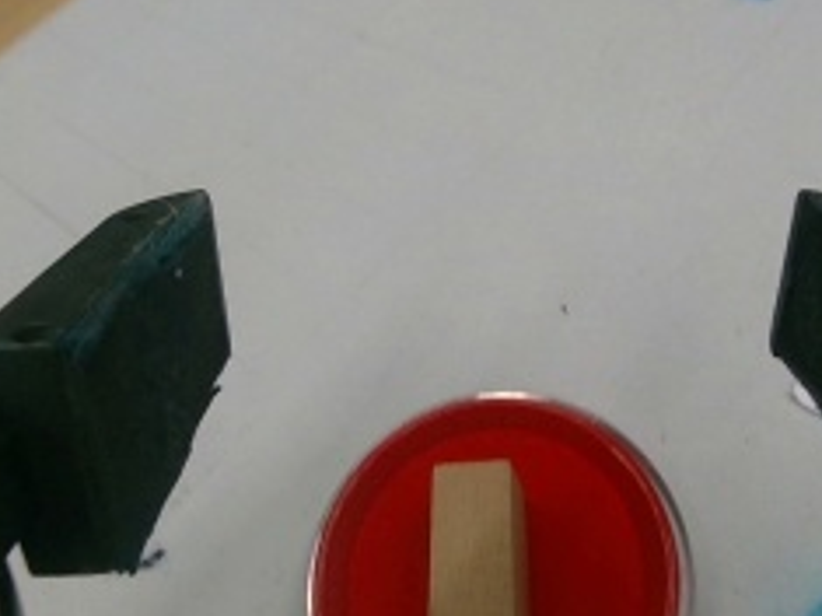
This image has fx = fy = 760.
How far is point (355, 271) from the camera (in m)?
0.222
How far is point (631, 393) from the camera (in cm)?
18.4
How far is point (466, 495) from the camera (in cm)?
14.0
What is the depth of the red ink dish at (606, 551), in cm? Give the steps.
Actual size ~ 7.6 cm
Opposite edges: (316, 549), (683, 549)
Apparent size = 683 - 316 = 367 px
Distance from the camera = focal length * actual size / apparent size = 760 * 7.6 / 367 = 15.7 cm
